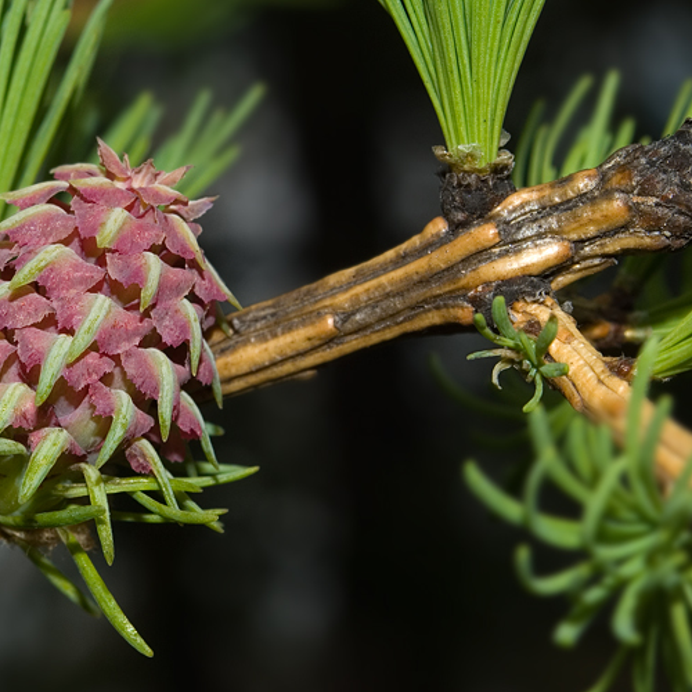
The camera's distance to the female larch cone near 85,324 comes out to 3 inches.
